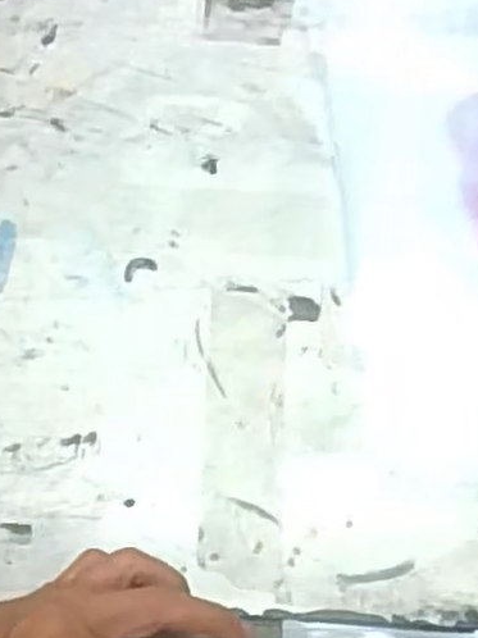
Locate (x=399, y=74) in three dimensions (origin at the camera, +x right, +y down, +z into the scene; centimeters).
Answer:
(10.3, -15.4, 63.2)

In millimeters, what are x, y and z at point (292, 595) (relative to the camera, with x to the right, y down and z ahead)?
(28, 145, 480)

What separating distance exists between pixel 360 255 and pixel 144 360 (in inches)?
5.83

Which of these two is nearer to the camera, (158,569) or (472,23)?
(158,569)

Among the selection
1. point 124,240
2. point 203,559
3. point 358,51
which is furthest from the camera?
point 358,51

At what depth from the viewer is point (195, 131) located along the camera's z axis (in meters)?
0.630

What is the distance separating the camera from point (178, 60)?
2.174 feet

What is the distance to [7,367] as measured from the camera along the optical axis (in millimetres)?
543

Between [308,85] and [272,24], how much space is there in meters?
0.058

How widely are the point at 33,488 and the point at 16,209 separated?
187mm

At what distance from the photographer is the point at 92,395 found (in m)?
0.536

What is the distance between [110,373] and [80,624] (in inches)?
6.62

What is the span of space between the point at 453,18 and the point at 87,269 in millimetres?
290

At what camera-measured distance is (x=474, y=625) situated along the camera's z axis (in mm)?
471

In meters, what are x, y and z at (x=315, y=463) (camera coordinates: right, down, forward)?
(0.043, 0.081, 0.523)

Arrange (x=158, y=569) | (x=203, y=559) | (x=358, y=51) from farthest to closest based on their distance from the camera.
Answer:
1. (x=358, y=51)
2. (x=203, y=559)
3. (x=158, y=569)

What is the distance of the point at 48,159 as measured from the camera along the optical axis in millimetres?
616

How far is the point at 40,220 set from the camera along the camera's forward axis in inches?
23.30

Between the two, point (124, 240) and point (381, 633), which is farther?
point (124, 240)

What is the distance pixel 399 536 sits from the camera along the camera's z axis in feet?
1.629

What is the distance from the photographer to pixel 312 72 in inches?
25.64

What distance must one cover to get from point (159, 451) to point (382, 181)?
0.225 meters

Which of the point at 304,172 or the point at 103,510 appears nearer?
the point at 103,510
